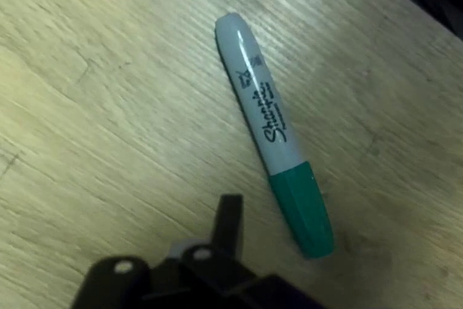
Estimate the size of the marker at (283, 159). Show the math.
Real size ≈ 14.1 cm
Endpoints: (224, 16), (323, 255)
Size in pixels = √((323 - 224)² + (255 - 16)²) = 259 px
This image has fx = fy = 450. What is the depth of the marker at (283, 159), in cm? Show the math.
Depth = focal length × real size / size in pixels = 450 × 14.1 / 259 = 24.5 cm
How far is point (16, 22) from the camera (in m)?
0.237
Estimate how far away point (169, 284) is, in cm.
11.2
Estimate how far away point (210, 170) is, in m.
0.249
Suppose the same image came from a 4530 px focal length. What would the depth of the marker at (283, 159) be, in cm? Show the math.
Depth = focal length × real size / size in pixels = 4530 × 14.1 / 259 = 246.6 cm
